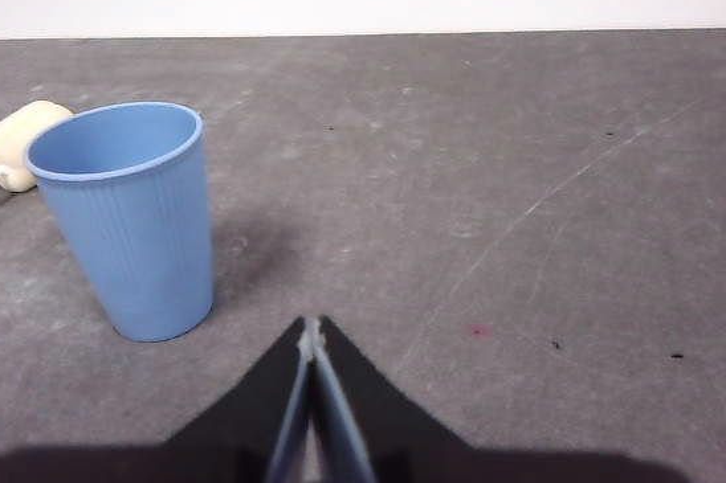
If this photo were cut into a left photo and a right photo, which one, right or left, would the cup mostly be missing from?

right

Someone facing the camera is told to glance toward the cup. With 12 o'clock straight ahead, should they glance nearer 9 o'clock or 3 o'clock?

3 o'clock

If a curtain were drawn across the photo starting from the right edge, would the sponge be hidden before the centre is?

no

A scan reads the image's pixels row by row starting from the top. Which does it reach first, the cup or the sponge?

the sponge

